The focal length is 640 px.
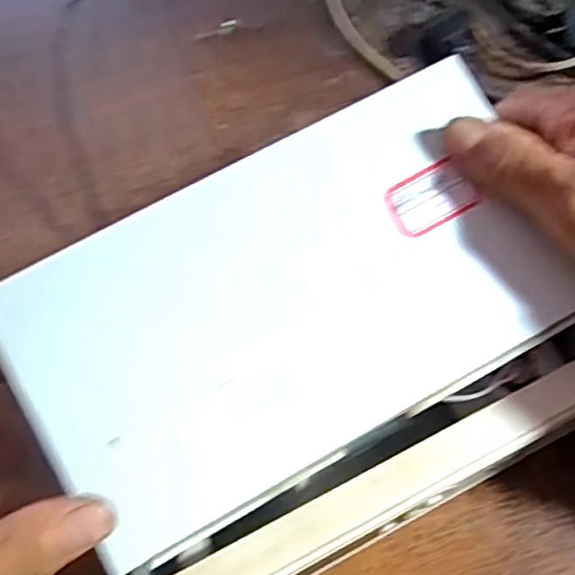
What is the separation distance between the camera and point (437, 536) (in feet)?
0.87

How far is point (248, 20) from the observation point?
0.46 meters

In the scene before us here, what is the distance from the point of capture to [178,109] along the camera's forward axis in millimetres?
420

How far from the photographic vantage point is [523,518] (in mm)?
262

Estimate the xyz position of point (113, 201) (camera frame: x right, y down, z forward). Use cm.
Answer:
(-9.3, -4.5, 38.1)

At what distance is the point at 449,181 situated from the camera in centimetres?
26.3

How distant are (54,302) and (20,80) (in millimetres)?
243

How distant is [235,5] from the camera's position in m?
0.47

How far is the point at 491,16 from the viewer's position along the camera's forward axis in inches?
16.75

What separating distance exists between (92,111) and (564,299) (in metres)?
0.30

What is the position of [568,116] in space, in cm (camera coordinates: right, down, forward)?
(11.1, -6.7, 24.4)

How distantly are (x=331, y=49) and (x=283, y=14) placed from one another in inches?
1.92

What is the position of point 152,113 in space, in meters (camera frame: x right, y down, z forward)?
(-0.077, -0.102, 0.417)

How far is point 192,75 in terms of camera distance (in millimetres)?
436

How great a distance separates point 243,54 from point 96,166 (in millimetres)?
127

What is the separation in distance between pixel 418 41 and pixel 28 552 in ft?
1.18

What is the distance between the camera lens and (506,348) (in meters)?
0.25
